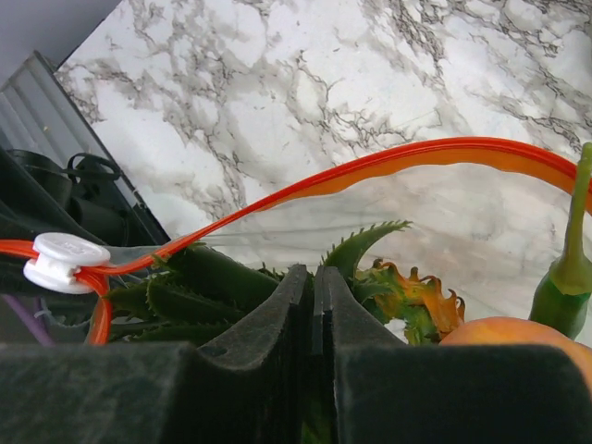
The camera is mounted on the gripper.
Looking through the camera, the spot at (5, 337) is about 18 inches away.
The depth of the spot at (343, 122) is 14 inches.
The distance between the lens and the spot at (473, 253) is 12 inches.
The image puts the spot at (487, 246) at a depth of 12 inches.
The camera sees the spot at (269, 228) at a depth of 15 inches.
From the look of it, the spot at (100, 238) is 15 inches from the camera.
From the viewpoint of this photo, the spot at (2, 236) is 4 inches away.
